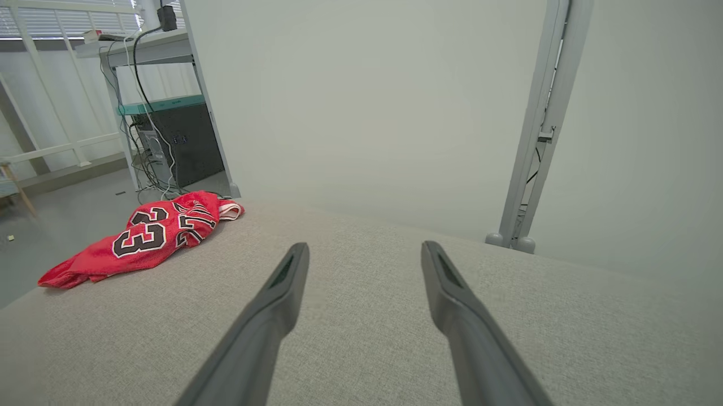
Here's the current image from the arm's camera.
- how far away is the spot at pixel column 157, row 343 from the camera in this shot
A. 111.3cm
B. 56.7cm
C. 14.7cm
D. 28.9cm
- D
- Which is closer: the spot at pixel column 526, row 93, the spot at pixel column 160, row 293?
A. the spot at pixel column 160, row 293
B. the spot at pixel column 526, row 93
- A
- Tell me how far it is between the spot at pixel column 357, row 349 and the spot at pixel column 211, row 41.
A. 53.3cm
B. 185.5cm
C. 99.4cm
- C
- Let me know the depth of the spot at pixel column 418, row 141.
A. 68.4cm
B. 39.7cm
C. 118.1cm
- A
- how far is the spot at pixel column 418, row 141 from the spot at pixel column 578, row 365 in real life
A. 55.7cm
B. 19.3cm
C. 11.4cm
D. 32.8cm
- A
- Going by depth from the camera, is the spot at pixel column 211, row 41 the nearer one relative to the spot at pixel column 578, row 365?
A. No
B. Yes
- A
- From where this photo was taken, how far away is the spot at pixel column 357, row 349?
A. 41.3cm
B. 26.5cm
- B
